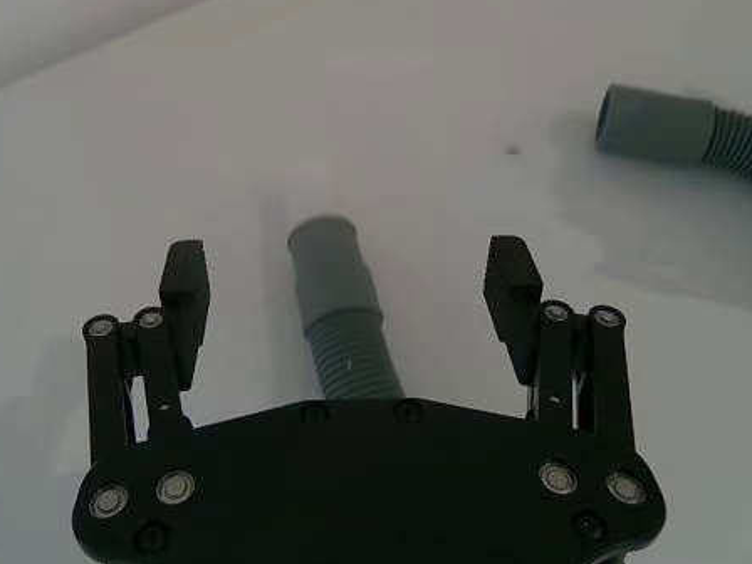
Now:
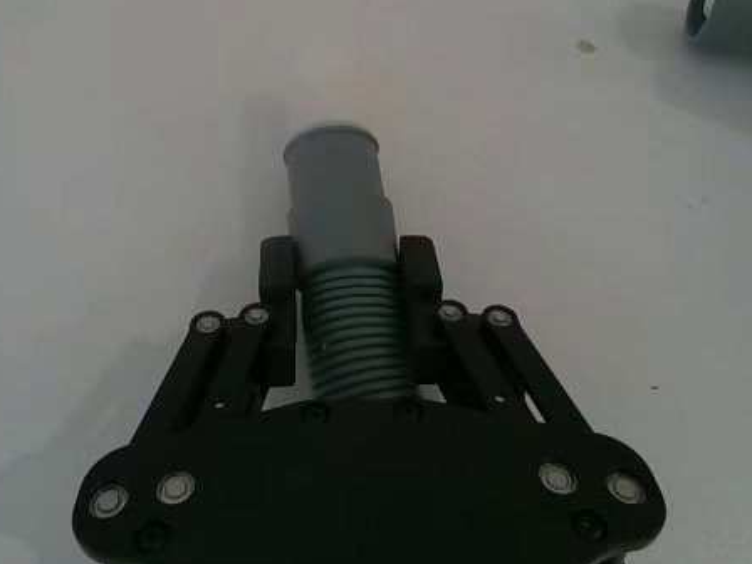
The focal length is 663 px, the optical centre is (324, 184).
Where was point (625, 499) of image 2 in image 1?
on the gripper
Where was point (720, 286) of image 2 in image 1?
hidden
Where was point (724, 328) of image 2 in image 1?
hidden
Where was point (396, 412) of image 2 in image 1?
on the gripper
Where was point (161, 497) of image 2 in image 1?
on the gripper
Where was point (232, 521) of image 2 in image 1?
on the gripper
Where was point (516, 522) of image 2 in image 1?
on the gripper
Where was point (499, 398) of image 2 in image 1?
on the gripper
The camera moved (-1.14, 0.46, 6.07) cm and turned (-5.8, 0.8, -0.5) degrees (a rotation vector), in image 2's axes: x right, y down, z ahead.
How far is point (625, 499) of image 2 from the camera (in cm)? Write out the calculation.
In image 1: it moves with the camera, so can't triangulate
Depth ≈ 9.8 cm
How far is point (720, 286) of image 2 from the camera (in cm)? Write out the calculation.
In image 1: hidden, so can't triangulate
Depth ≈ 18.0 cm
